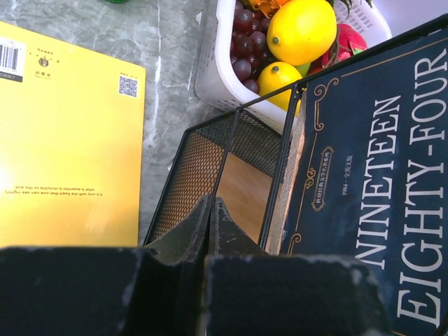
Input: Suppose someone pokes the white fruit basket located at (365, 17) so it slides left in the picture; does it go away from the centre or toward the centre of the frame?
Output: toward the centre
Input: Suppose the planner flips the frame vertically. Which side, left or right, holds the white fruit basket located at (365, 17)?
Output: right
Input: If this photo were placed immediately to the left of another photo, would the cover located at (72, 99) be closer to the join than to this photo's outer edge?
Output: no
